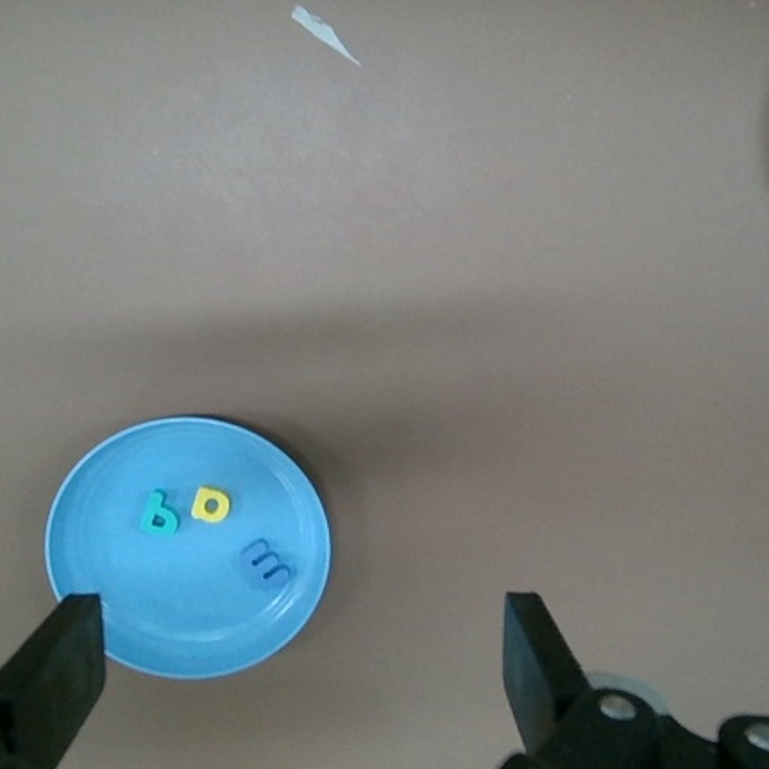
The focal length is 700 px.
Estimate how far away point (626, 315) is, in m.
0.51
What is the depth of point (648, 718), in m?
0.10
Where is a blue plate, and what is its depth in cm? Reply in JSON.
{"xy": [186, 519], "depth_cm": 50.3}
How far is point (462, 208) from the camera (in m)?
0.48
